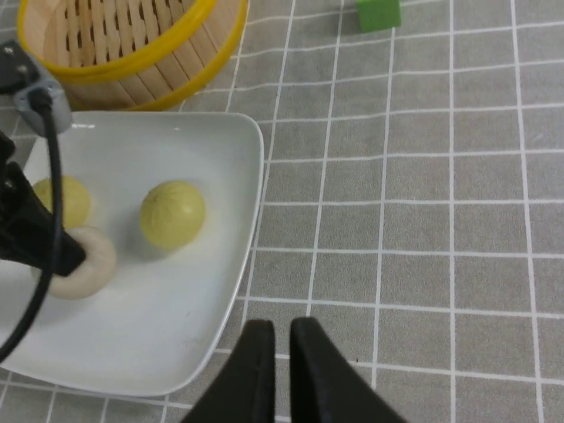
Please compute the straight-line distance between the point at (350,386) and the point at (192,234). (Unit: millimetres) About 341 millimetres
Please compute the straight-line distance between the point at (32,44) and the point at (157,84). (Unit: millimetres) About 131 millimetres
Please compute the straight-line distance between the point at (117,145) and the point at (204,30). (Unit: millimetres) About 133 millimetres
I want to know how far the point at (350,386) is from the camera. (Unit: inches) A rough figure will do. About 3 inches
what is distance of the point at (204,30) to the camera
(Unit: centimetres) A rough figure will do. About 48 centimetres
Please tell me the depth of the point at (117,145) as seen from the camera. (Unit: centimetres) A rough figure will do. About 49 centimetres
